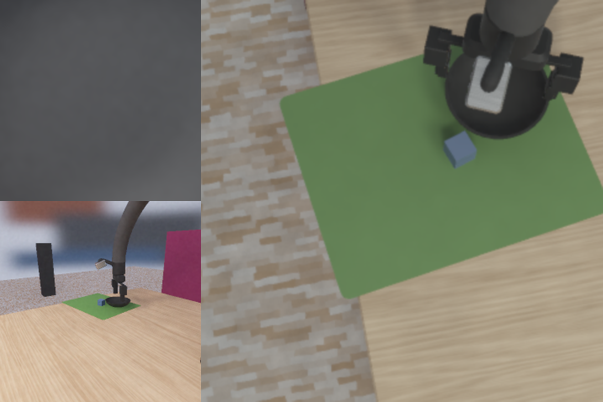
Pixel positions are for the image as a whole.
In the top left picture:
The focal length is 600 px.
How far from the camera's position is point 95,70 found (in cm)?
16.0

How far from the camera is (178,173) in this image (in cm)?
16.8

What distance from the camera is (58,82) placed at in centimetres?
16.2

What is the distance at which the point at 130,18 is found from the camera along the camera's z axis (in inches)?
6.06

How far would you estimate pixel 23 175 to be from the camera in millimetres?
172

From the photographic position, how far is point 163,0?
15.0 cm

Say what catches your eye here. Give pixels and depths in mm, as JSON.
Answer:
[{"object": "bowl", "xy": [78, 102], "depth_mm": 164}]
